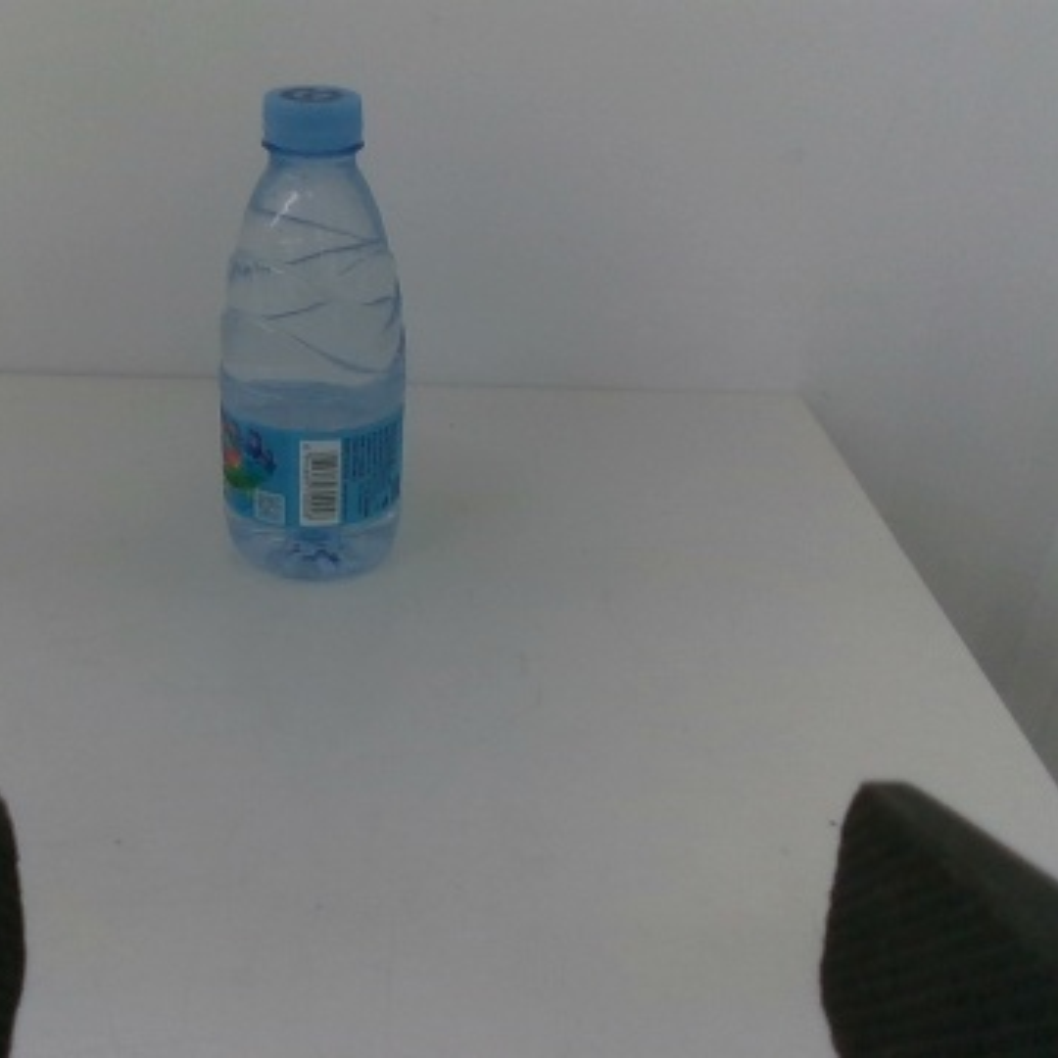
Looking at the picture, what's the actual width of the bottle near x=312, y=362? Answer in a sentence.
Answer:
The span of the bottle near x=312, y=362 from edge to edge is 0.063 m.
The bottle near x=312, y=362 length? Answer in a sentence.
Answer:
End to end, the bottle near x=312, y=362 spans about 0.166 m.
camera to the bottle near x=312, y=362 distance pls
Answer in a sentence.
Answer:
The distance between the lens and the bottle near x=312, y=362 is 0.443 m.
